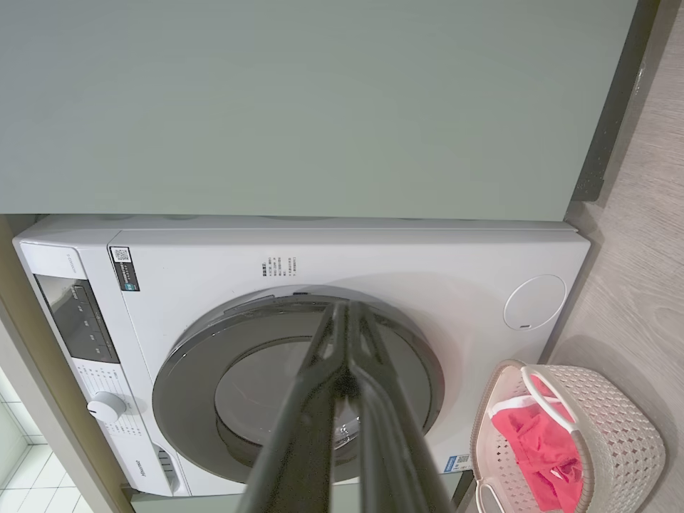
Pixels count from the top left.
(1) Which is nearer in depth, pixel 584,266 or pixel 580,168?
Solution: Should be pixel 580,168.
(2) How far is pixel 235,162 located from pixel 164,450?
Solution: My estimate is 59 cm.
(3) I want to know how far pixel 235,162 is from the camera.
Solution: Around 45 cm.
